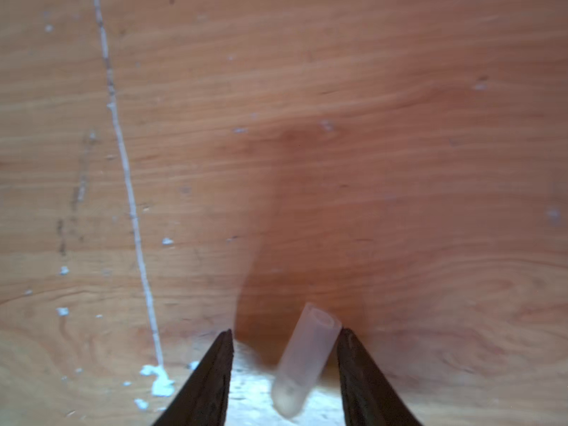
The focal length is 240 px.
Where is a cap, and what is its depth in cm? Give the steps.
Pixel: (305, 358)
Edge pixels: (282, 353), (322, 372)
Apparent size = sqrt((322 - 282)^2 + (372 - 353)^2) = 44 px
Physical size: about 1.7 cm
Distance = focal length * physical size / apparent size = 240 * 1.7 / 44 = 9.3 cm
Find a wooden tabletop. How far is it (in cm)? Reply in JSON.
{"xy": [432, 147], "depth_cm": 9.2}
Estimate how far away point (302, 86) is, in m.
0.099
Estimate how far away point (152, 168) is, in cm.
10.7
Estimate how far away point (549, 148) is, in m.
0.087
